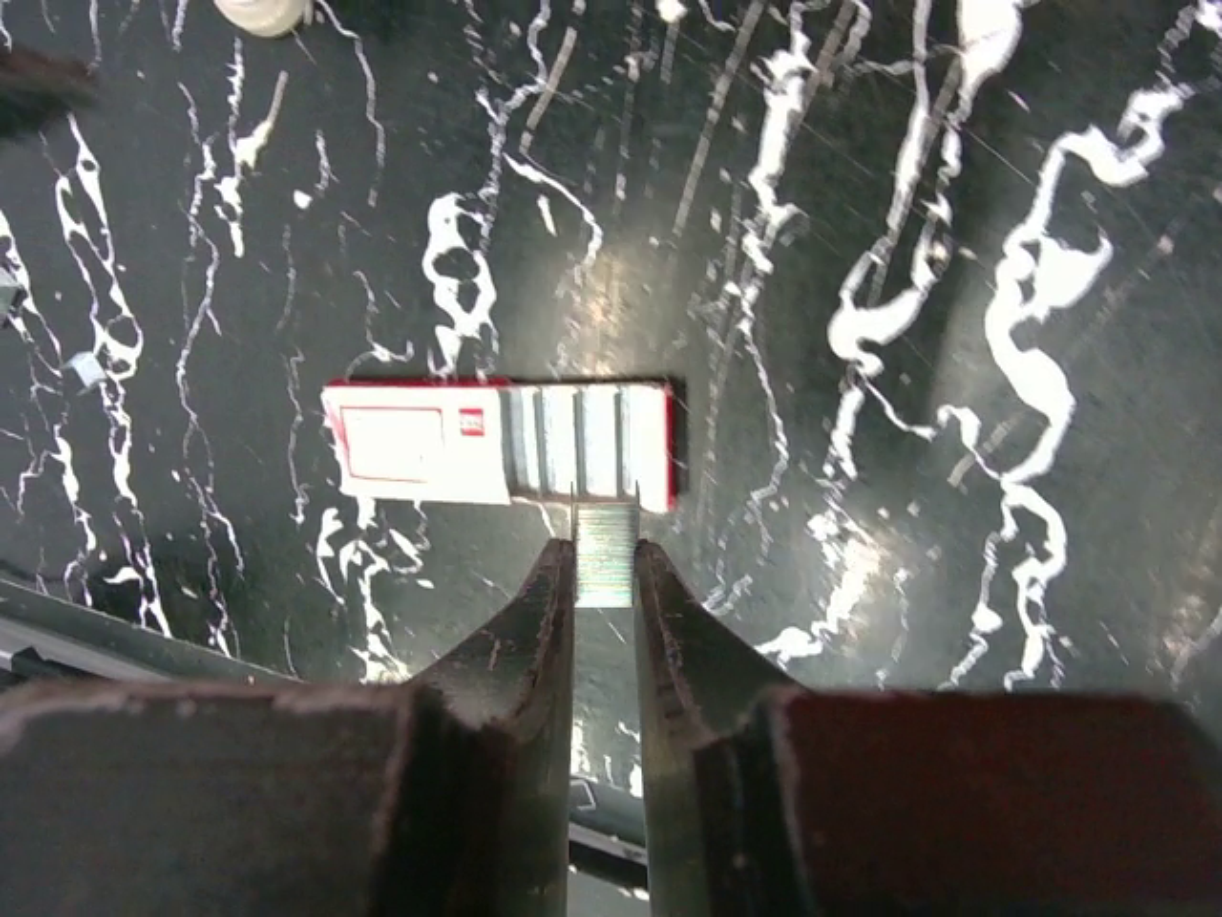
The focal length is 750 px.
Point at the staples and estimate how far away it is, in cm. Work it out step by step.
Pixel: (608, 532)
Opposite edges: (605, 503), (605, 606)
Size in pixels = 606 - 503 = 103 px
Actual size ~ 1.9 cm
Distance from the camera = focal length * actual size / size in pixels = 750 * 1.9 / 103 = 13.8 cm
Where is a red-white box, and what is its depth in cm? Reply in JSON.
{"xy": [501, 444], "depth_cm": 24.0}
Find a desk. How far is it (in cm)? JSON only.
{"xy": [955, 191], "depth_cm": 19.1}
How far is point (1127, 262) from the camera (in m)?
0.183
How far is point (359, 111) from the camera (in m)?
0.237
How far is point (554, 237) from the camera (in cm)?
22.8
